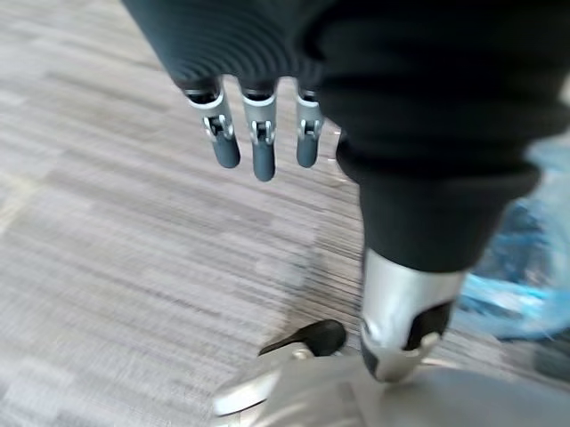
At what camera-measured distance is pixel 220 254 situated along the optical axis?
22.72 inches

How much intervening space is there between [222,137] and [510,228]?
1.510 feet

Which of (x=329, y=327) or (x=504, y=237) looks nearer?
(x=504, y=237)

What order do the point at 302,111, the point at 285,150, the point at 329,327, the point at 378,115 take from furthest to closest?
the point at 285,150 → the point at 329,327 → the point at 302,111 → the point at 378,115

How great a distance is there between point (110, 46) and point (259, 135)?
0.88m

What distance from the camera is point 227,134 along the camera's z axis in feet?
0.50

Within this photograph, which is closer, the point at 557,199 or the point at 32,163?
the point at 557,199

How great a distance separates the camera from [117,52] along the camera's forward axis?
73.5 centimetres

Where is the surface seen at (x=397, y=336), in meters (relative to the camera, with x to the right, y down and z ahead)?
(0.029, 0.032, 0.076)

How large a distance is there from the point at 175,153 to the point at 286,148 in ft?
0.88

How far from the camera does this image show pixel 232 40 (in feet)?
0.20

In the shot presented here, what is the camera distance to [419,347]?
7.9cm

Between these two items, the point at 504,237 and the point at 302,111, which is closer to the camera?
the point at 302,111

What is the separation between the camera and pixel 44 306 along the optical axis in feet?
1.69

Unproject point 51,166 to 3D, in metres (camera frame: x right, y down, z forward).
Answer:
(-0.558, -0.127, 0.609)

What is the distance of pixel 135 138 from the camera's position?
25.70 inches

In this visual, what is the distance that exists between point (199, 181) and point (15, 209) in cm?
39.1

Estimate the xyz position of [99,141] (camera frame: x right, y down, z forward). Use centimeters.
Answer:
(-46.8, -19.3, 64.0)

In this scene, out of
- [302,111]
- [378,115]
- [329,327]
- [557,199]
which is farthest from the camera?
[329,327]

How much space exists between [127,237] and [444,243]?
64.8 centimetres

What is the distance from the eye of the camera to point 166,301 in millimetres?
537

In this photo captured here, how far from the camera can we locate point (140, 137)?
655 millimetres

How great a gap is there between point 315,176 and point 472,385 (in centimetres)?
57.4
